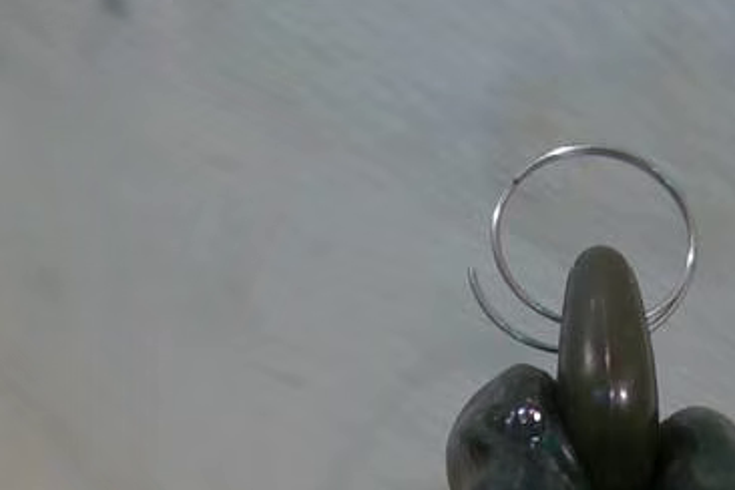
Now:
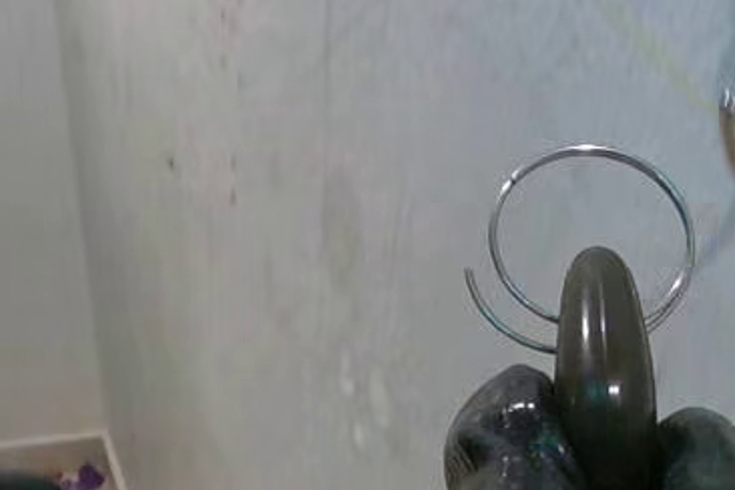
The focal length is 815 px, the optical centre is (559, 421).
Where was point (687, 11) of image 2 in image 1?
out of view
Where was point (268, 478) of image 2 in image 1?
out of view
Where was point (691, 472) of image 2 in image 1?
on the gripper
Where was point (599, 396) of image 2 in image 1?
moved
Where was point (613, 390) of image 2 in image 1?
moved
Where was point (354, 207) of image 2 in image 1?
out of view
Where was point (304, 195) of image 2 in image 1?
out of view
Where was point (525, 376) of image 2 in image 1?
on the gripper
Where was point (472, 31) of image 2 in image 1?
out of view
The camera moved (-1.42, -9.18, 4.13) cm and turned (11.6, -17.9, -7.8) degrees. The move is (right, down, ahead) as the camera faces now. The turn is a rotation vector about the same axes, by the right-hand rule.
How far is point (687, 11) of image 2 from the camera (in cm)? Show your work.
In image 1: out of view, so can't triangulate
Depth by eye ≈ 16.3 cm
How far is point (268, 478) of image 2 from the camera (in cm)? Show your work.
In image 1: out of view, so can't triangulate
Depth by eye ≈ 54.5 cm
